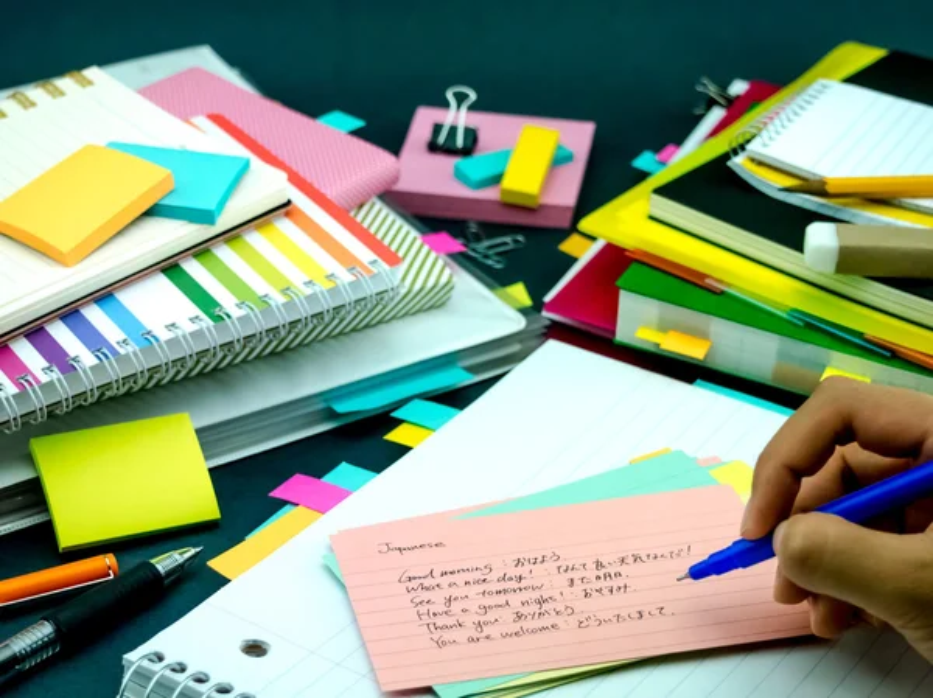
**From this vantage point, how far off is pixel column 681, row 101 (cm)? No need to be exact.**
Looks like 100cm.

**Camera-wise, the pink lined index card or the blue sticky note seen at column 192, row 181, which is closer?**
That would be the pink lined index card.

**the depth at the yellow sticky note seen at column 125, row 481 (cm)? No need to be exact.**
72cm from the camera.

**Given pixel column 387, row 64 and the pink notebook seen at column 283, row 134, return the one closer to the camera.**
It's the pink notebook seen at column 283, row 134.

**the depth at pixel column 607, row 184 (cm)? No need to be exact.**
93cm from the camera.

